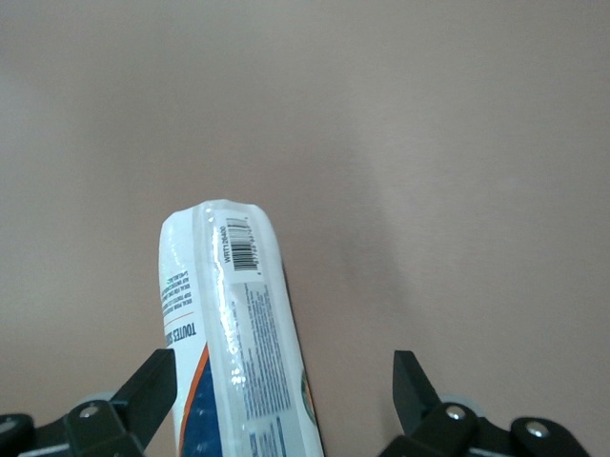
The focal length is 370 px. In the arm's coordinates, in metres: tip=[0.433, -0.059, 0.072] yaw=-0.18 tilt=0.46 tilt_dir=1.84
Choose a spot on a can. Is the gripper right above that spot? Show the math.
Can: pixel (239, 344)
Where the gripper would land: (295, 370)
Gap right in the image ~ -0.022 m
Gap up in the image ~ 0.012 m
Image right, in the arm's axes = (cos(yaw), sin(yaw)) = (cos(-0.18), sin(-0.18)) = (0.984, -0.179)
Image up, in the arm's axes = (-sin(yaw), cos(yaw)) = (0.179, 0.984)
Move = gap right * image right + gap up * image up = -0.022 * (0.984, -0.179) + 0.012 * (0.179, 0.984) = (-0.019, 0.016) m
Goal = tip + move = (0.433, -0.059) + (-0.019, 0.016) = (0.414, -0.043) m
Length of the move = sqrt((-0.019)**2 + 0.016**2) = 0.025 m
Lined up (within 0.02 m)? 0.025 >= 0.02, so no
